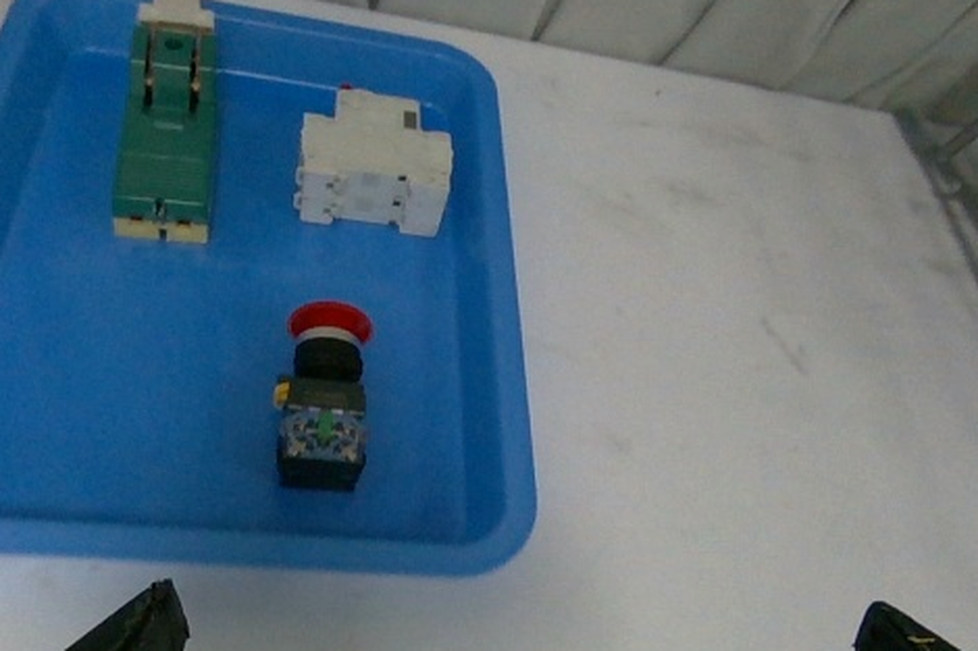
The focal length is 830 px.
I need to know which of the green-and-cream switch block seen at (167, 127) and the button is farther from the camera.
Of the green-and-cream switch block seen at (167, 127) and the button, the one with the larger depth is the green-and-cream switch block.
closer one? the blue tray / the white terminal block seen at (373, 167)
Weighing the blue tray against the white terminal block seen at (373, 167) for camera distance, the nearer is the blue tray.
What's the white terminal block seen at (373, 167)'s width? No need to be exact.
For the white terminal block seen at (373, 167), the width is 0.08 metres.
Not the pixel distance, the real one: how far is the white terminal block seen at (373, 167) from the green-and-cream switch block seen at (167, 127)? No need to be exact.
Going straight from the white terminal block seen at (373, 167) to the green-and-cream switch block seen at (167, 127) covers 0.10 metres.
